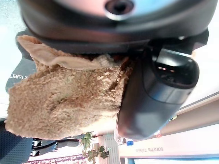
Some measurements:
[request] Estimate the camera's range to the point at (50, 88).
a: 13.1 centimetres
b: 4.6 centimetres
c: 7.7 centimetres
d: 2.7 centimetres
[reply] c: 7.7 centimetres
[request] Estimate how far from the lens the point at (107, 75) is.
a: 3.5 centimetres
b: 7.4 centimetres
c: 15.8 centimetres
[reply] b: 7.4 centimetres
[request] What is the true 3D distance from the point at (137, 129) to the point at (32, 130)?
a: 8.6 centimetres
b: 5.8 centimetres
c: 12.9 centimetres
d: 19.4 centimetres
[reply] a: 8.6 centimetres
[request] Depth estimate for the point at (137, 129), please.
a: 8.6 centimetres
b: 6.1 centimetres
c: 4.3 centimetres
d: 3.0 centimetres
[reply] a: 8.6 centimetres
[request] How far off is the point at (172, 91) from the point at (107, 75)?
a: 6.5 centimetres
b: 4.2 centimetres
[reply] b: 4.2 centimetres
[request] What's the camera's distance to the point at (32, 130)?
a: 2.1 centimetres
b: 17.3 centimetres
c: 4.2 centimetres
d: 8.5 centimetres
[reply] d: 8.5 centimetres
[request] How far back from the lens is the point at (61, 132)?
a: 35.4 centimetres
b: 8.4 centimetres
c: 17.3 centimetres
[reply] b: 8.4 centimetres
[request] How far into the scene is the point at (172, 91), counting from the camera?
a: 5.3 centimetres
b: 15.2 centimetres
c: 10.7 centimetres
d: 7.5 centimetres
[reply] a: 5.3 centimetres
